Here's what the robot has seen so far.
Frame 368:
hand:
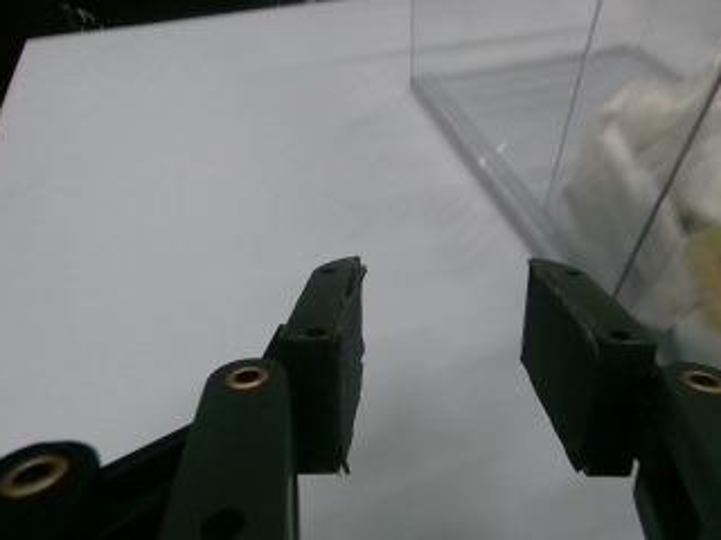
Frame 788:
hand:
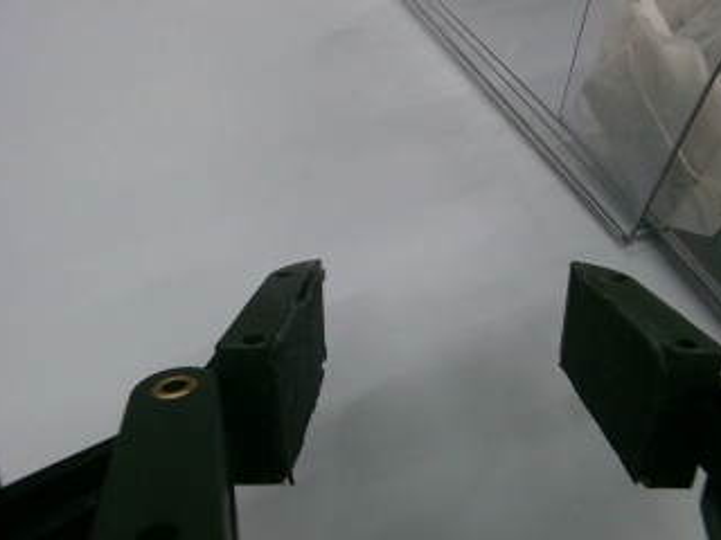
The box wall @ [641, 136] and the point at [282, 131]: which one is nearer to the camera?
the box wall @ [641, 136]
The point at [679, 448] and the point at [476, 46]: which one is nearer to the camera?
the point at [679, 448]
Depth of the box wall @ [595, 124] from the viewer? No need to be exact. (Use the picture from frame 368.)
around 15 centimetres
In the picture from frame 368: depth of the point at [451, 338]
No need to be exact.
around 16 centimetres
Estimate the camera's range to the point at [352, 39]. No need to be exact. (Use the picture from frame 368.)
around 34 centimetres
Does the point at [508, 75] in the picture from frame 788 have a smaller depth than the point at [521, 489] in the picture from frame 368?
nope
